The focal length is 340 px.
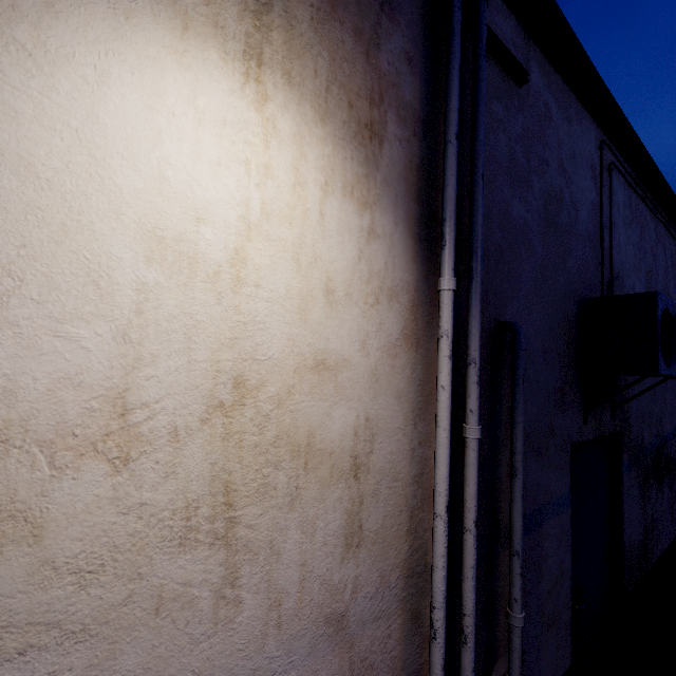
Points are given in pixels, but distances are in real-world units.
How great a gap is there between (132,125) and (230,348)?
1.94 feet

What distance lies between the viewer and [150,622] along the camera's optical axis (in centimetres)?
81

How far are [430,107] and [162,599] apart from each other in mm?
1998

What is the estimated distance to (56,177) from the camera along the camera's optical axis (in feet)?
2.40

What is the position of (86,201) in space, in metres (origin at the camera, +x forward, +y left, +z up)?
(0.76, 0.57, 0.31)

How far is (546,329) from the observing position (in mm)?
2154

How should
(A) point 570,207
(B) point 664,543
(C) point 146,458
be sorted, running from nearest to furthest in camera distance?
(C) point 146,458 < (A) point 570,207 < (B) point 664,543

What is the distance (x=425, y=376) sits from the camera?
56.5 inches

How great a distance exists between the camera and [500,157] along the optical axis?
1873 mm

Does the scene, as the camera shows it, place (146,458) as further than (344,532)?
No

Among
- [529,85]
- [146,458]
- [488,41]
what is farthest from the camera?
[529,85]

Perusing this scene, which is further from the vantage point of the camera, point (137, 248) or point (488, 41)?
point (488, 41)

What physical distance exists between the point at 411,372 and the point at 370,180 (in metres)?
0.77

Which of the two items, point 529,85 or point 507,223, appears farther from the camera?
point 529,85

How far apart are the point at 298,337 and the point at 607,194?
3.39m

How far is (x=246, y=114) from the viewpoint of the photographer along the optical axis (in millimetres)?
995

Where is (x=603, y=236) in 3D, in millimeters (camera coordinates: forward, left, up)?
(2809, -2207, 847)

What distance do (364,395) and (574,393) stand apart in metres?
1.95

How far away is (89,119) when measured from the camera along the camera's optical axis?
2.52 feet

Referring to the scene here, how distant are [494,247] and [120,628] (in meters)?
2.04

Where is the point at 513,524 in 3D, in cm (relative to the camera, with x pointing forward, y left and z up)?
(164, -85, -90)

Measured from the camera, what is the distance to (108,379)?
77 cm

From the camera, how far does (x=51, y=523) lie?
2.32ft
